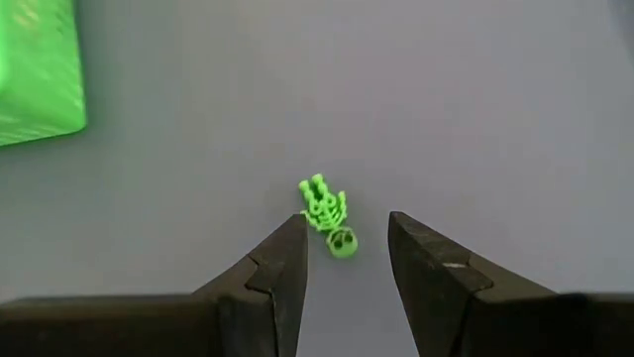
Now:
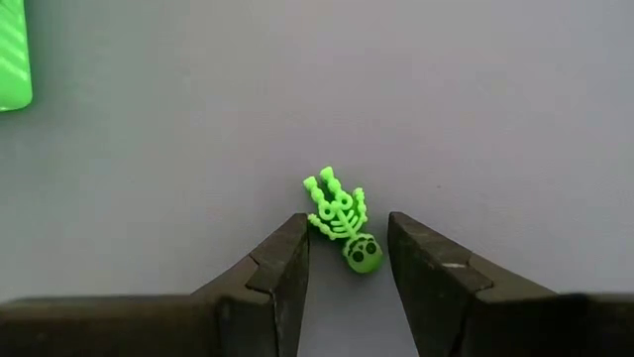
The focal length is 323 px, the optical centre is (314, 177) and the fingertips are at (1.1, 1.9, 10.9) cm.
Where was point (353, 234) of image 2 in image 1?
[335, 227]
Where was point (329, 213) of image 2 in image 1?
[317, 210]
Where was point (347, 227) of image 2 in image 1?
[330, 221]
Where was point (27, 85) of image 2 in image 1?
[84, 113]
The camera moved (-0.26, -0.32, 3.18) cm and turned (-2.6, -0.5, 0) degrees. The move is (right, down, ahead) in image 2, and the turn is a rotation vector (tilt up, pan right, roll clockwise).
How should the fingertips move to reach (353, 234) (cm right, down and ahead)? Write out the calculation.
In image 1: (335, 227)
Lens distortion: small
Corrected for the turn = (335, 227) rotated by (2.6, 0.5, 0) degrees = (338, 212)
Parallax in y = 212 - 234 = -22 px
Pixels from centre = 212 - 177 = 35 px
Depth = (focal length * move down - pixels from centre * move ahead) / parallax = (323 * (-0.32) - 35 * 3.18) / (-22) = (-103.36 - 111.3) / (-22) = -214.66 / (-22) = 9.8 cm
Right of the camera = (x - centre x) * depth / focal length = (353 - 314) * 9.8 / 323 = 1.2 cm
Down from the camera = (y - centre y) * depth / focal length = (234 - 177) * 9.8 / 323 = 1.7 cm
Offset = (right, down, depth) - fingertips = (1.2, 1.7, 9.8) - (1.1, 1.9, 10.9) = (0.1, -0.2, -1.1) cm
Between the fingers? yes
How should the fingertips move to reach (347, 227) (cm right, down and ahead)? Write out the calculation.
In image 1: (330, 221)
Lens distortion: small
Corrected for the turn = (330, 221) rotated by (2.6, 0.5, 0) degrees = (333, 206)
Parallax in y = 206 - 227 = -21 px
Pixels from centre = 206 - 177 = 29 px
Depth = (focal length * move down - pixels from centre * move ahead) / parallax = (323 * (-0.32) - 29 * 3.18) / (-21) = (-103.36 - 92.22) / (-21) = -195.58 / (-21) = 9.3 cm
Right of the camera = (x - centre x) * depth / focal length = (347 - 314) * 9.3 / 323 = 1.0 cm
Down from the camera = (y - centre y) * depth / focal length = (227 - 177) * 9.3 / 323 = 1.4 cm
Offset = (right, down, depth) - fingertips = (1.0, 1.4, 9.3) - (1.1, 1.9, 10.9) = (-0.1, -0.5, -1.6) cm
Between the fingers? yes
